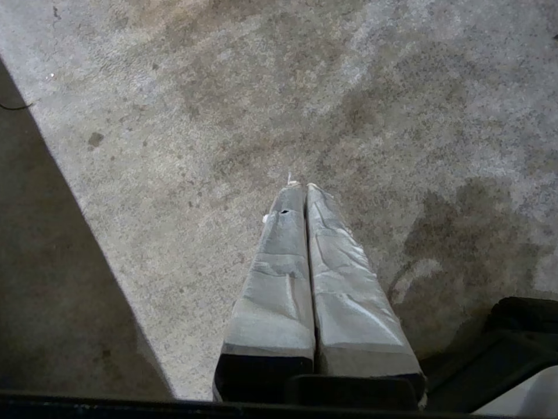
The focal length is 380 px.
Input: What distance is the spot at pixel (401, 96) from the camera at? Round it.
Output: Roughly 21 inches
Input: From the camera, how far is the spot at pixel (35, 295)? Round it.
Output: Roughly 22 inches
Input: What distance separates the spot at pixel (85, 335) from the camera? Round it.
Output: Roughly 22 inches
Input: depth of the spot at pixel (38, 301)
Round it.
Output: Roughly 22 inches
